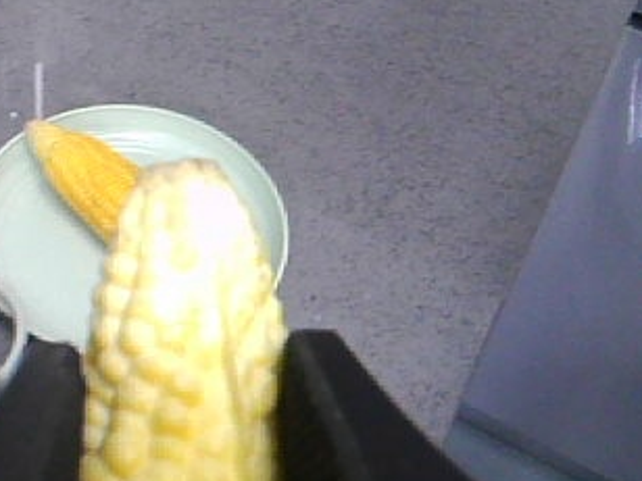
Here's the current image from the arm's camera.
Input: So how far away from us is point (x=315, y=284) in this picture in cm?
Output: 67.2 centimeters
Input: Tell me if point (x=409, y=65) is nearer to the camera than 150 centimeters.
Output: yes
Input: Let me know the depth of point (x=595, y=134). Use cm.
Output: 107.4 centimeters
